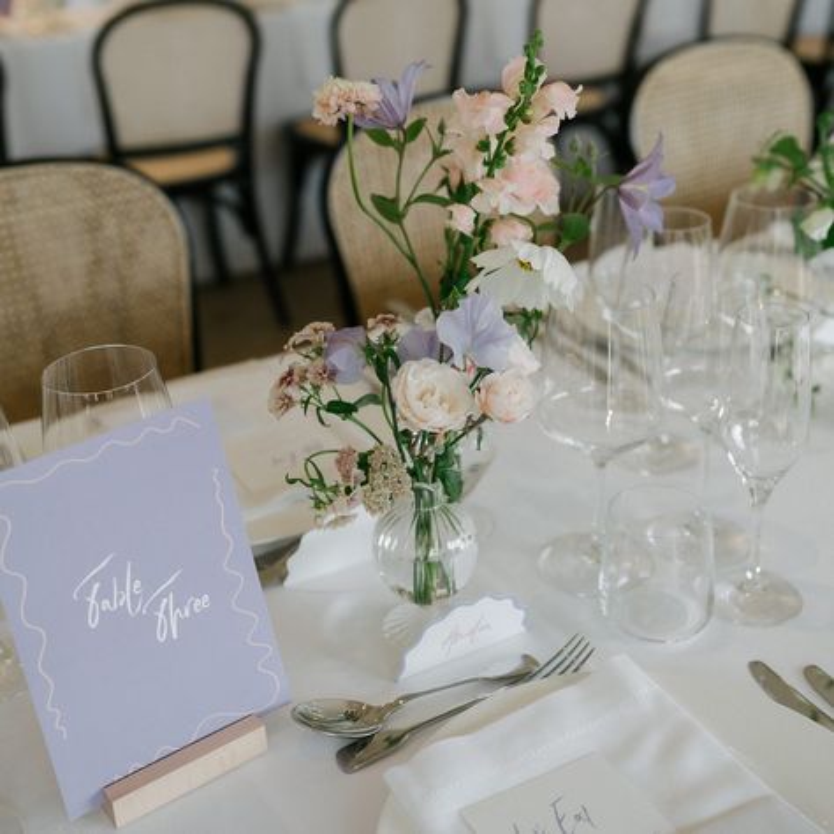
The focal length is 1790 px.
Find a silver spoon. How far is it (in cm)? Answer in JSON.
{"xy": [379, 715], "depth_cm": 117.4}
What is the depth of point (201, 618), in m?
1.12
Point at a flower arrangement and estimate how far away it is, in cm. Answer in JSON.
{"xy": [470, 292], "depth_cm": 111.6}
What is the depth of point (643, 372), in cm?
125.1
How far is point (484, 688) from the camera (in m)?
1.20
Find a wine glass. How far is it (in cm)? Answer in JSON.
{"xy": [766, 440], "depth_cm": 125.7}
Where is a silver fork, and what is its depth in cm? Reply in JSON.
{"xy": [403, 734], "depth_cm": 116.0}
